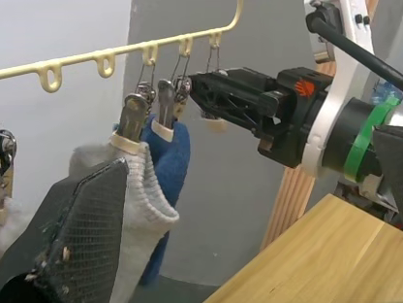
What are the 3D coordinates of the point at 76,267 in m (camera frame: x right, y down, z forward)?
(-0.023, 0.022, 0.074)

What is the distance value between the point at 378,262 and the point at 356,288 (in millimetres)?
66

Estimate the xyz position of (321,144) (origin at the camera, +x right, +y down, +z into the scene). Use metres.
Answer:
(0.070, -0.004, 0.222)

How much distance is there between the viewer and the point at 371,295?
458 mm

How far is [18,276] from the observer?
63 mm

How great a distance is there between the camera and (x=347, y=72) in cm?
21.6

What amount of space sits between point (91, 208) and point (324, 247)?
485 millimetres

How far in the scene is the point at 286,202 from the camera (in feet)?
1.931

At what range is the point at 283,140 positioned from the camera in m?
0.239

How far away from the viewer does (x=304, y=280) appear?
0.461 metres

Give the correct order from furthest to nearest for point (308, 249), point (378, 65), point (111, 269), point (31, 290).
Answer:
1. point (308, 249)
2. point (378, 65)
3. point (111, 269)
4. point (31, 290)

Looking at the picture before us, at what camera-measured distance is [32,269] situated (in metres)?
0.064

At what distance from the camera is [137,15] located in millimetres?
873

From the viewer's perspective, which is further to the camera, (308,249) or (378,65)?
(308,249)

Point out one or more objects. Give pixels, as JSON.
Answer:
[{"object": "blue sock", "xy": [165, 169]}]

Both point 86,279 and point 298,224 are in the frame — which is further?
point 298,224

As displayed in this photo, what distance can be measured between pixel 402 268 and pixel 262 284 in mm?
203
